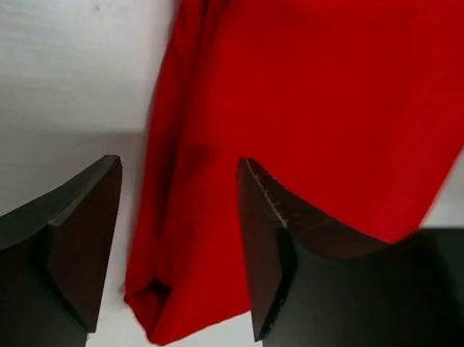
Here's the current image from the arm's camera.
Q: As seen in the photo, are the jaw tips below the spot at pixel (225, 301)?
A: no
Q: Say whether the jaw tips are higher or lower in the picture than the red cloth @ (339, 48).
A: lower
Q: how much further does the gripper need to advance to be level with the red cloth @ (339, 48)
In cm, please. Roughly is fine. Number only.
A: 7
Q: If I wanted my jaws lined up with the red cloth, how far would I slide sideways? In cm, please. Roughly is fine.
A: 7 right
